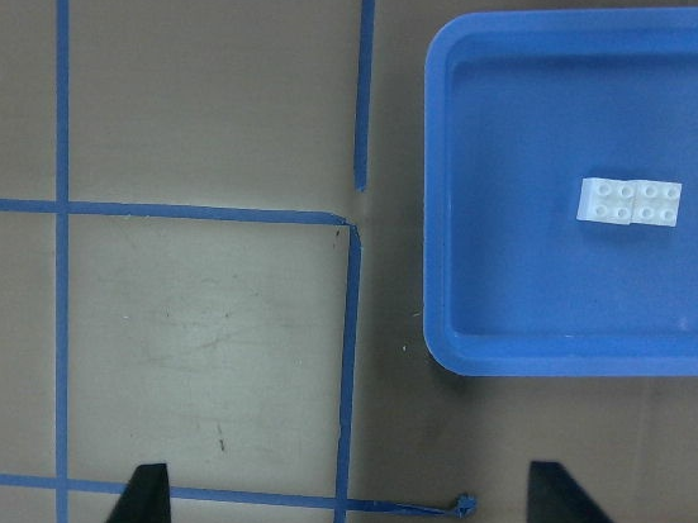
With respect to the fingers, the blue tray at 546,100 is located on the right.
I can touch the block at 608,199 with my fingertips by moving 21.0 cm to the right, 6.9 cm up and 28.8 cm forward.
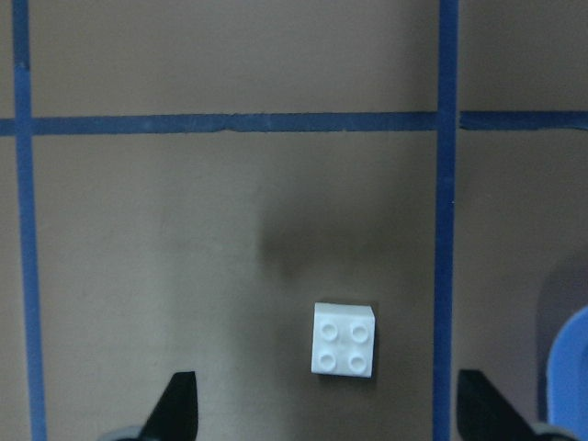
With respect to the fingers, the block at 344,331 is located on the right.
